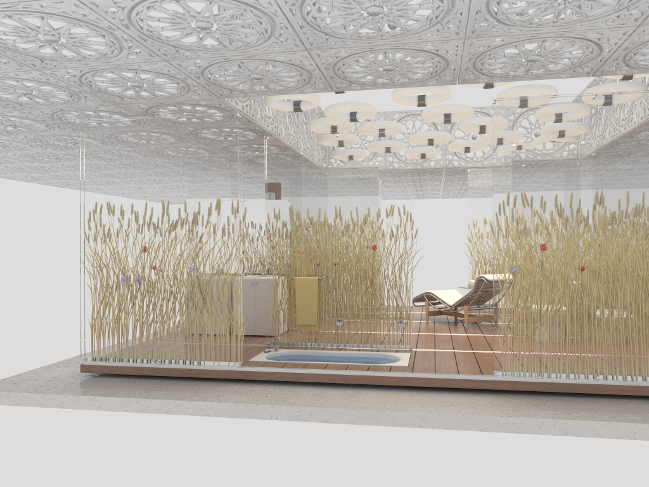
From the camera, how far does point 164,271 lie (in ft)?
19.3

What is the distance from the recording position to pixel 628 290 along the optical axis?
5034 millimetres

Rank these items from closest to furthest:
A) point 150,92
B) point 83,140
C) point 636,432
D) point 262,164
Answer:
point 636,432 → point 150,92 → point 83,140 → point 262,164

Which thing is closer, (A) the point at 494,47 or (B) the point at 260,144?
(A) the point at 494,47

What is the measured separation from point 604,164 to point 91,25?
440cm

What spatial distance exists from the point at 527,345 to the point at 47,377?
4964mm

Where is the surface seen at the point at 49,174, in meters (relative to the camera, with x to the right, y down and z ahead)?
(-5.81, -1.47, 11.88)

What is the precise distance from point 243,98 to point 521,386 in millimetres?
4373

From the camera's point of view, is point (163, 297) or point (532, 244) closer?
point (532, 244)

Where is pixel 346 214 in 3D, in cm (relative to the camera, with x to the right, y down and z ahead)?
(27, -35, 679)

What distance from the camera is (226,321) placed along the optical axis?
18.9 feet

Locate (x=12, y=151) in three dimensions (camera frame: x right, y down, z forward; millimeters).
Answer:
(-5016, -1485, 9050)

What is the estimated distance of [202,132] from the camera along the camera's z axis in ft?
19.1

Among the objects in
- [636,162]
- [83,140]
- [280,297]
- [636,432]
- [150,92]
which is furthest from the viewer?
[280,297]

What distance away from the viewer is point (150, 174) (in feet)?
19.4

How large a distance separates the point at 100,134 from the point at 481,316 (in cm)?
581

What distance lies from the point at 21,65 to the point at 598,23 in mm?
4622

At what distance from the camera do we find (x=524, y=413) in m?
4.68

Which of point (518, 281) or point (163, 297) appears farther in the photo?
point (163, 297)

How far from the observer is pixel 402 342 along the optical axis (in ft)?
21.8

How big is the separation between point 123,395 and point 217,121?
284 centimetres

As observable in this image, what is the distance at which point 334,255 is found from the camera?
681 centimetres

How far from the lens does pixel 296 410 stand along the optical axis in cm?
492
